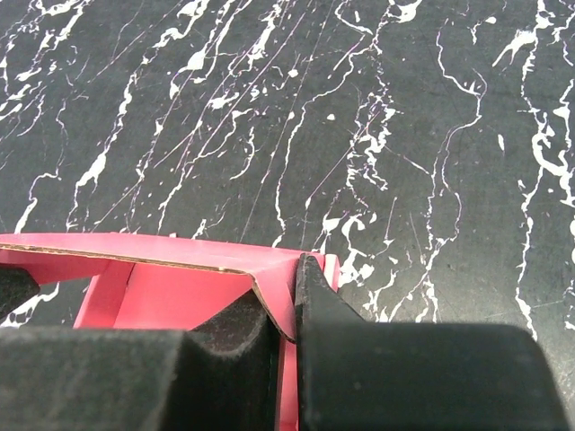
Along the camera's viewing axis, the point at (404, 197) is 22cm out.
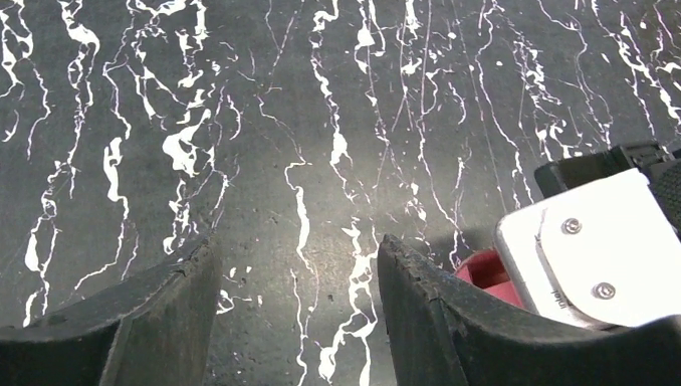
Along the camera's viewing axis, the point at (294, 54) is 37cm out.
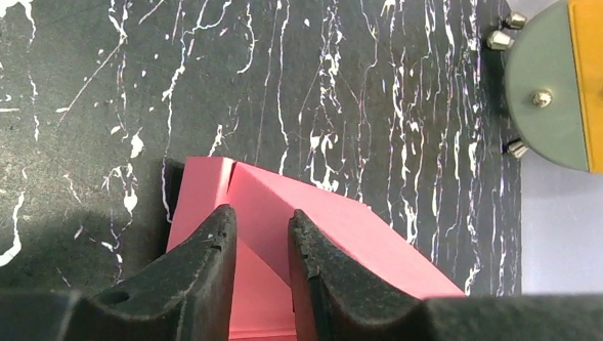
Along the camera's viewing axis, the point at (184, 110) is 19cm out.
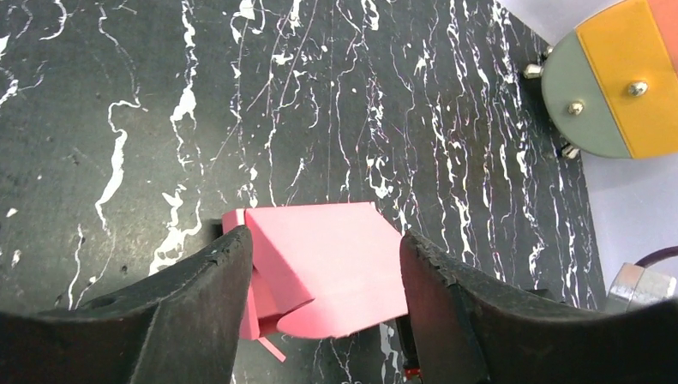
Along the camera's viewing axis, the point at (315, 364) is 28cm out.
